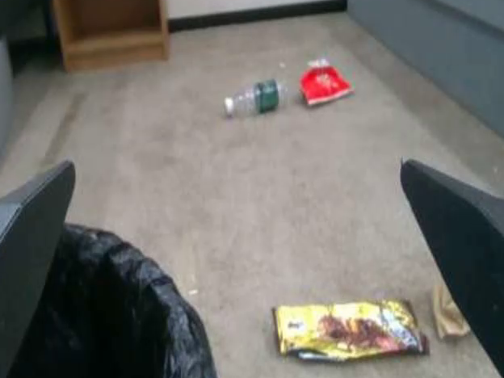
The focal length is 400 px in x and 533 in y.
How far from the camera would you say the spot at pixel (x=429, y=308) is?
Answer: 609 millimetres.
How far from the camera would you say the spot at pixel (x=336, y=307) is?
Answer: 591 millimetres.
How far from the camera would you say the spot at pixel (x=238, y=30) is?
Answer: 1732 millimetres.
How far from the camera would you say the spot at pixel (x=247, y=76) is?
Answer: 1314 millimetres.
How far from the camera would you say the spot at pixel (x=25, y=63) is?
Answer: 1528 millimetres.
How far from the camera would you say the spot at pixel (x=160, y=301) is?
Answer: 231 millimetres.
